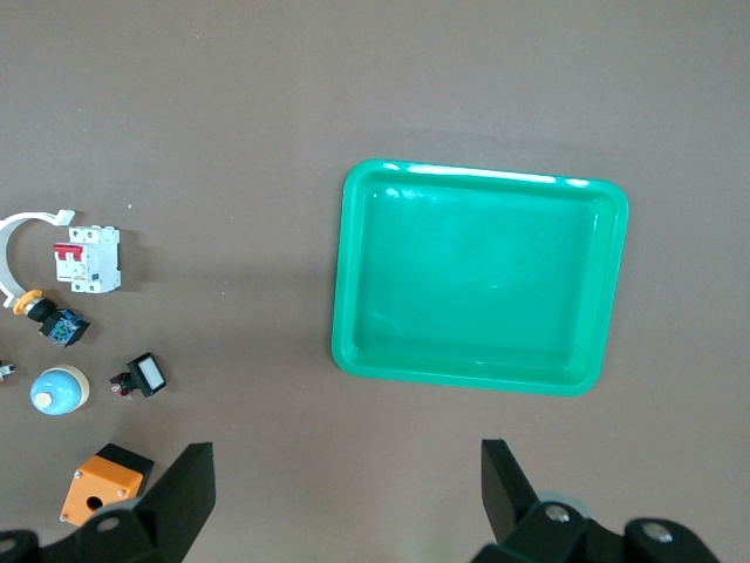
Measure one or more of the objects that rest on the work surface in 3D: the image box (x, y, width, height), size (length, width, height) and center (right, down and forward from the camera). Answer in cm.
1. white circuit breaker: [54, 225, 67, 68], [7.8, 4.3, 7.0], [-34.2, -2.7, 54.7] cm
2. green plastic tray: [332, 160, 296, 235], [33.0, 26.0, 2.7], [12.2, -0.2, 55.3] cm

